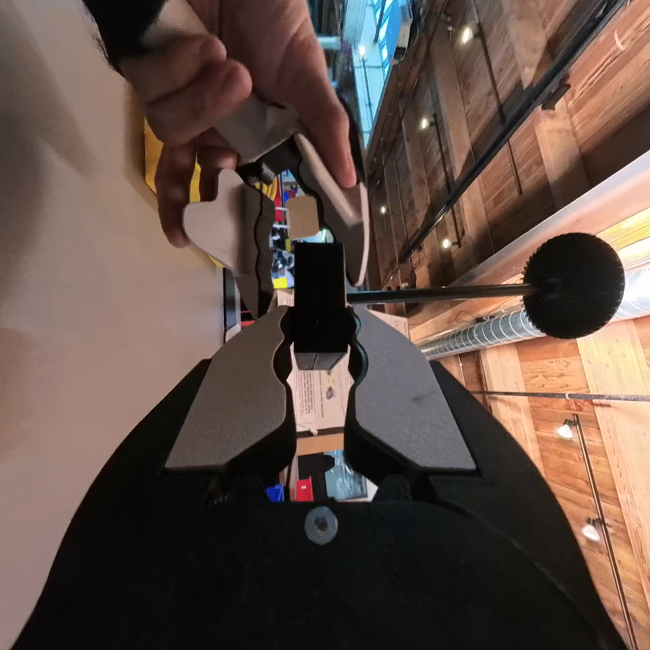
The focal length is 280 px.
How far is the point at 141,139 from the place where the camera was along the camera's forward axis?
286 mm

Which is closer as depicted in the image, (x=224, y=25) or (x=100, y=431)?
(x=224, y=25)

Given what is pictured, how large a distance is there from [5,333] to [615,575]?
4.052 metres

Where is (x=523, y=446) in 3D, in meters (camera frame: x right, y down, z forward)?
(2.238, 1.372, 3.218)

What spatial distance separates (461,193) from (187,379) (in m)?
4.371

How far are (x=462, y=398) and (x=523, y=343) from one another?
157.52 inches

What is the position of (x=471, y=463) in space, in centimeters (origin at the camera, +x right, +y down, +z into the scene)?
(3.3, 3.1, 6.4)

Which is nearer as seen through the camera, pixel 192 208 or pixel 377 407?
pixel 377 407

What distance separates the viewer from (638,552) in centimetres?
196.6

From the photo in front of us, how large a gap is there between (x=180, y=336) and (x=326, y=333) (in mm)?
292

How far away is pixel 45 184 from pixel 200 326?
10.80 inches

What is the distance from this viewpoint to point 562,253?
1109mm

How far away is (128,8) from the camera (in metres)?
0.111

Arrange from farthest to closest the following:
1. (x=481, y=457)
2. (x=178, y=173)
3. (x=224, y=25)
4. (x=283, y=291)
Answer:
(x=283, y=291) → (x=178, y=173) → (x=224, y=25) → (x=481, y=457)

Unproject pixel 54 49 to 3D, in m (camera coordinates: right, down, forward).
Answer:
(-0.174, -0.176, 0.182)

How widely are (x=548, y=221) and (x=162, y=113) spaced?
7.906ft

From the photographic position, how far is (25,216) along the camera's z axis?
0.503 feet

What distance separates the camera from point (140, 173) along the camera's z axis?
28.2 centimetres

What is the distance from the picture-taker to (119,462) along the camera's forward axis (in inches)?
2.47

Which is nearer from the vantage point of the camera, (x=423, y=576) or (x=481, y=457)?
(x=423, y=576)

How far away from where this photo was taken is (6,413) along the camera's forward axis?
135 mm

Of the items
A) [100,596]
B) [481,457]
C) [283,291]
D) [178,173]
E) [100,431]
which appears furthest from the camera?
[283,291]

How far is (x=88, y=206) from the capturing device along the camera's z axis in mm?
203
